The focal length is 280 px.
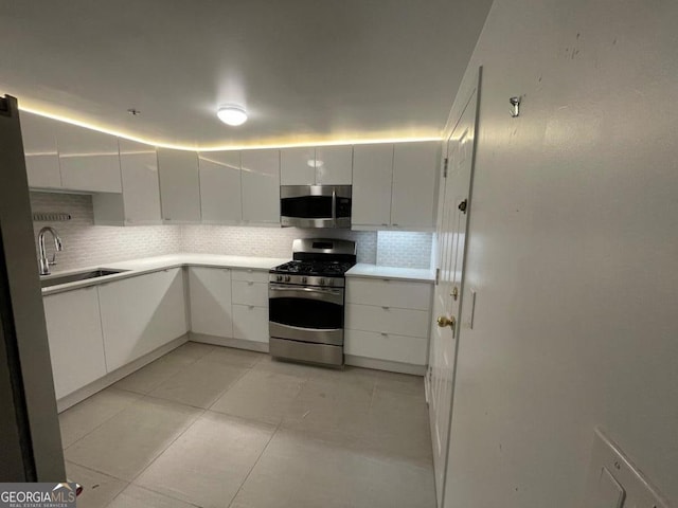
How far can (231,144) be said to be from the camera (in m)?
3.07

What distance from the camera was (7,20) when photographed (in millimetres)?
1112

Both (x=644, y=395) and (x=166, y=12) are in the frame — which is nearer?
(x=644, y=395)

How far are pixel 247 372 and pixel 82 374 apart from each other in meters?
1.27

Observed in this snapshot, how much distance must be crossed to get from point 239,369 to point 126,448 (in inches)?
41.3

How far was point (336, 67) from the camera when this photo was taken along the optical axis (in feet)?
4.73

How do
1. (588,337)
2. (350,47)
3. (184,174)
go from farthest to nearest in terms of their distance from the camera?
(184,174), (350,47), (588,337)

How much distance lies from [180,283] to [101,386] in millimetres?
1139

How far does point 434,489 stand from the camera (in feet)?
5.20

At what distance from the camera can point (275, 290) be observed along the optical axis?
2.88 metres

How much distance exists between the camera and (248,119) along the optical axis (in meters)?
2.23

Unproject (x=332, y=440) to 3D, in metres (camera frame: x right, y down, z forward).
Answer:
(-0.05, 1.29, 1.91)

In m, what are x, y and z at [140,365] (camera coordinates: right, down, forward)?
(-1.99, 1.12, 2.77)

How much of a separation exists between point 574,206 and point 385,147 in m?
2.46

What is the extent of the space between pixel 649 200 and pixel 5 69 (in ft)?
8.48

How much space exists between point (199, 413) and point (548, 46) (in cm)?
273

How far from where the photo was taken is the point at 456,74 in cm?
149

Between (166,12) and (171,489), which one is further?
(171,489)

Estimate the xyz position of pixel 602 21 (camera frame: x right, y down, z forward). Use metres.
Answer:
(0.37, -0.33, 0.39)

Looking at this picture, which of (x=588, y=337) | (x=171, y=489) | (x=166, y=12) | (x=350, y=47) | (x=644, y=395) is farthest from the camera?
(x=171, y=489)

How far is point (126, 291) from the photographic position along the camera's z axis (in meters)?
2.54

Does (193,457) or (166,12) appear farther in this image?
(193,457)

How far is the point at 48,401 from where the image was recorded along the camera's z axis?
2.85 feet
